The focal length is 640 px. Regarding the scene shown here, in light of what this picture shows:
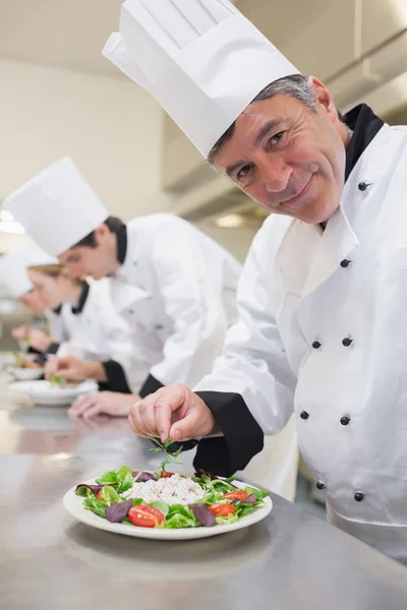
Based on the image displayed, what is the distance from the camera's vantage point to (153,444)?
1366 millimetres

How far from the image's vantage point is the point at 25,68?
4.72m

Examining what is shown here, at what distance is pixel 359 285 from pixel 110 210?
4.08m

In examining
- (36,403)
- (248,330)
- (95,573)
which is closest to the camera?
(95,573)

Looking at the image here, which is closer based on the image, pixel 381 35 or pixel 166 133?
pixel 381 35

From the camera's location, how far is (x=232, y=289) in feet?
7.86

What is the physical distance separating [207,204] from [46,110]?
173 cm

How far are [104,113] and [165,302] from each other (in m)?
3.33

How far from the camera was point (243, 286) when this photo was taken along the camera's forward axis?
4.34 feet

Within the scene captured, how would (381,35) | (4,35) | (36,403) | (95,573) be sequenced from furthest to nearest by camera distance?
1. (4,35)
2. (381,35)
3. (36,403)
4. (95,573)

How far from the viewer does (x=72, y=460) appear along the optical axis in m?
1.19

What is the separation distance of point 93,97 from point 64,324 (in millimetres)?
2083

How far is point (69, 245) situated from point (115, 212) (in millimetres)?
2764

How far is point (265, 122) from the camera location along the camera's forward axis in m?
0.96

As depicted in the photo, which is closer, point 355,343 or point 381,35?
point 355,343

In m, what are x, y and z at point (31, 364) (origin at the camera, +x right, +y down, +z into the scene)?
(-0.85, 0.29, 3.12)

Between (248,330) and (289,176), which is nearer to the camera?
(289,176)

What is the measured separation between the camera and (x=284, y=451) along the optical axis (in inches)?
78.8

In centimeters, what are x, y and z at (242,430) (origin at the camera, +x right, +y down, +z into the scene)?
(7, 22, 110)

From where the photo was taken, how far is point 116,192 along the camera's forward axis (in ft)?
16.3

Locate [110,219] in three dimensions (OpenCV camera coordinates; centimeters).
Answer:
(-33, -31, 228)

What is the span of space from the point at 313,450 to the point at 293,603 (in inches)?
19.3

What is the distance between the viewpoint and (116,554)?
69 centimetres
